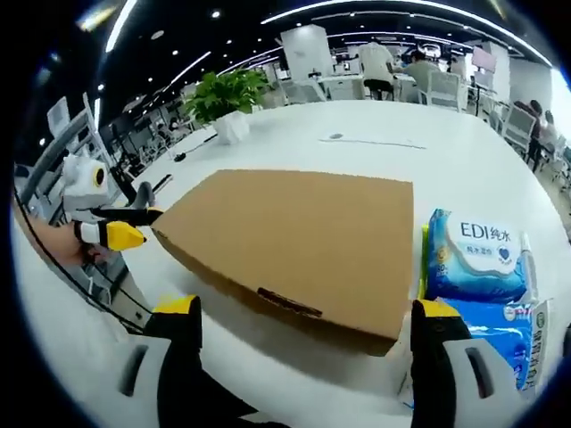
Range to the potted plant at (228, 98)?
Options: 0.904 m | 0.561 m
0.561 m
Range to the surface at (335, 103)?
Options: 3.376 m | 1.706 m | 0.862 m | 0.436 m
0.862 m
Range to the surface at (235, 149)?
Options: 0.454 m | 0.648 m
0.648 m
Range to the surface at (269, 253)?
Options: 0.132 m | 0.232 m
0.132 m
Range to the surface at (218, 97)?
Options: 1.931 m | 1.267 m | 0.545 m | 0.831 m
0.545 m
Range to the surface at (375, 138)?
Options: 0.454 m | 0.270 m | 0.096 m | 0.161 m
0.454 m
